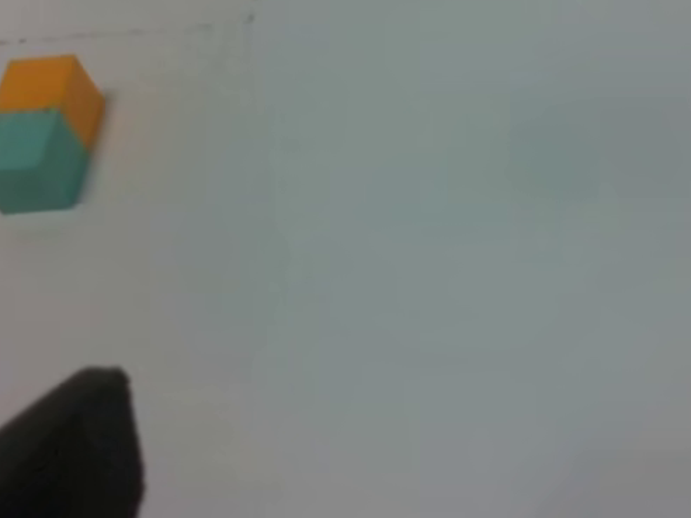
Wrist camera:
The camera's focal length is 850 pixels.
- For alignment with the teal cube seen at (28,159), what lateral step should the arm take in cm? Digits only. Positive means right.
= -18.9
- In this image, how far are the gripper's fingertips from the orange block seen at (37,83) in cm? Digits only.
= 41.4
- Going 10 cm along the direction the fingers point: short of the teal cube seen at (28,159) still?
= yep
